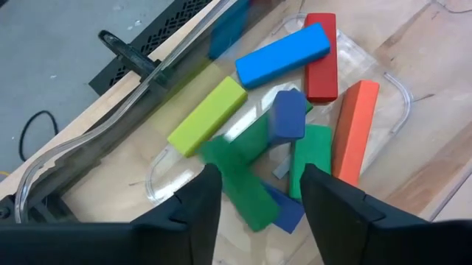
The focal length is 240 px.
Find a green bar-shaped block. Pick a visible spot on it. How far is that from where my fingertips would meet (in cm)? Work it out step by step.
Where the fingertips would meet: pixel (260, 176), depth ≈ 11.0 cm
Green bar-shaped block: pixel (225, 99), depth ≈ 20.1 cm
Ahead = object depth − fingertip depth = 20.1 − 11.0 = 9.1 cm
Right of the fingertips ≈ -2.1 cm
Down from the fingertips ≈ -4.9 cm
Straight-line distance = √(ahead² + right² + down²) = √(9.1² + (-2.1)² + (-4.9)²) = 10.5 cm
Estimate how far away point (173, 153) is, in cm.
21.6
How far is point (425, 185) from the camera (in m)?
0.20
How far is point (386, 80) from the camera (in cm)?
21.3
